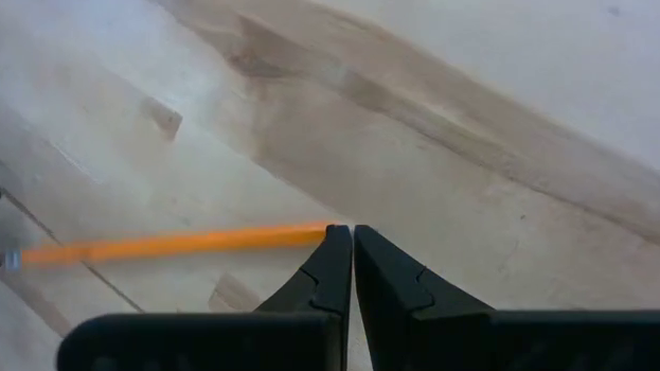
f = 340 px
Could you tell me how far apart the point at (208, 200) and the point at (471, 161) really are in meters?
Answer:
0.095
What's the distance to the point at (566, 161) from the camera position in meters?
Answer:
0.093
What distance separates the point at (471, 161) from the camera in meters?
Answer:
0.101
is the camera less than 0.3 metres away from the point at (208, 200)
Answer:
Yes.
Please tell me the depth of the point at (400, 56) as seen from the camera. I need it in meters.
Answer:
0.105
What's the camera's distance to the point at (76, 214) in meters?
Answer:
0.157
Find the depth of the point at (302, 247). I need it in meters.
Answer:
0.121
